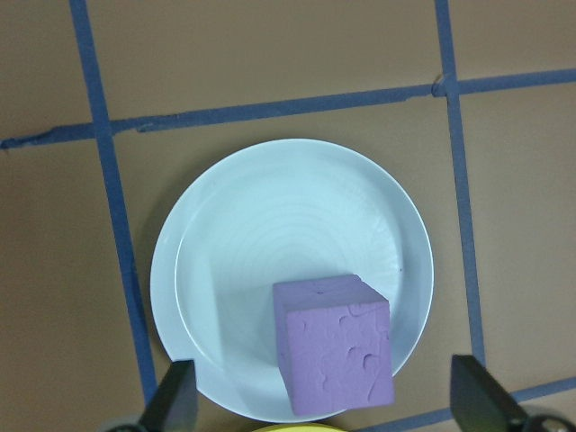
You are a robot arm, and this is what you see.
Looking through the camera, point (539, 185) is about 0.32 metres away.
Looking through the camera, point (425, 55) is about 0.30 metres away.
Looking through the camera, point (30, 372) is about 0.27 metres away.
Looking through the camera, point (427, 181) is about 0.31 metres away.
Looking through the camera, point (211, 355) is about 0.28 metres away.
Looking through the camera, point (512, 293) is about 0.32 metres away.
